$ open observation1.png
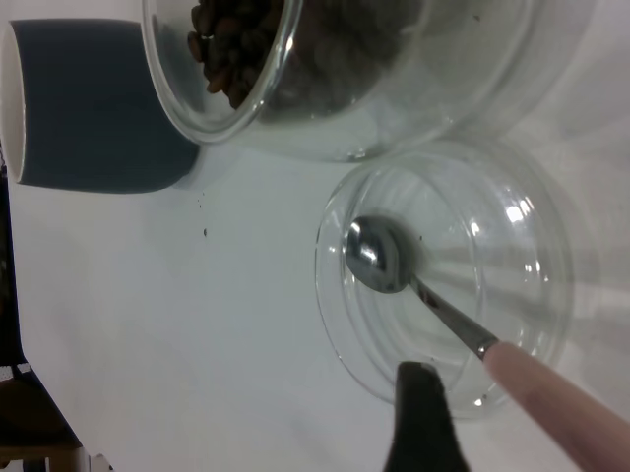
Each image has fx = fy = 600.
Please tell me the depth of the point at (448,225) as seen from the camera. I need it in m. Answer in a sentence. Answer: Looking through the camera, the point at (448,225) is about 0.190 metres away.
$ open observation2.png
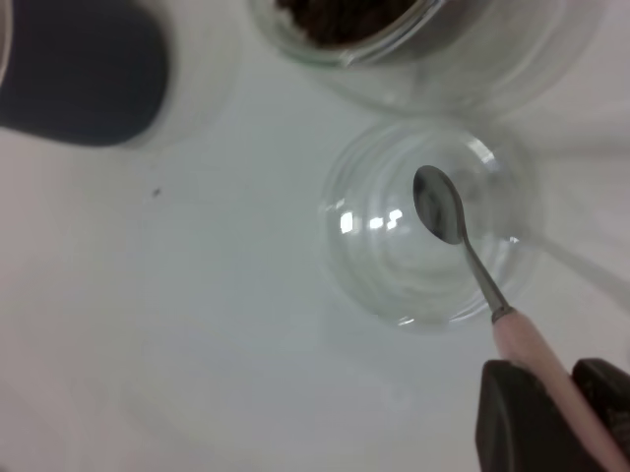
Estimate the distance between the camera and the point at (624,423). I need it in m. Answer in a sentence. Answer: Relative to the camera, the point at (624,423) sits at a depth of 0.107 metres.
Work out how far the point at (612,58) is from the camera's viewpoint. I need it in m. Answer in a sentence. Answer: In camera coordinates, the point at (612,58) has a depth of 0.200 metres.
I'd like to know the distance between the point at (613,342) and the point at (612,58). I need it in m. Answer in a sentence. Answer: The Euclidean distance from the point at (613,342) to the point at (612,58) measures 0.094 metres.
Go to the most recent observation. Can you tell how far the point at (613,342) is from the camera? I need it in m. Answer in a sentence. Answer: Along the camera's viewing axis, the point at (613,342) is 0.200 metres out.
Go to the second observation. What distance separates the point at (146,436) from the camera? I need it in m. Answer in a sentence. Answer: The z-distance from the camera to the point at (146,436) is 0.364 metres.
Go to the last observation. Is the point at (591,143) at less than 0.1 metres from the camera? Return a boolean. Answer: False
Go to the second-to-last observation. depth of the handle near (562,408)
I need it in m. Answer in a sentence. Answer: The handle near (562,408) has a depth from the camera of 0.117 metres.
